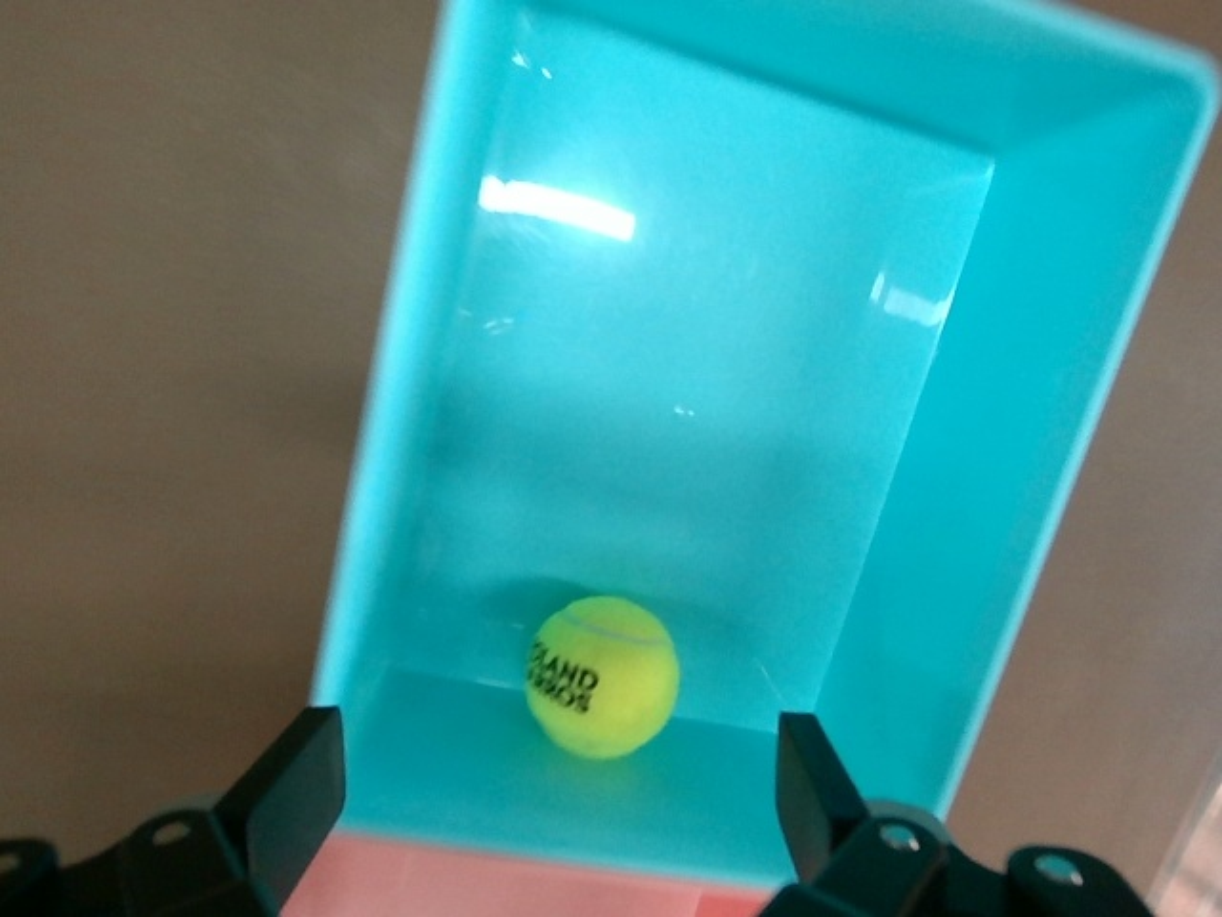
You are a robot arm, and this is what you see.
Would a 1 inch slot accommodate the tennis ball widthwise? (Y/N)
N
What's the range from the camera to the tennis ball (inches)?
12.2
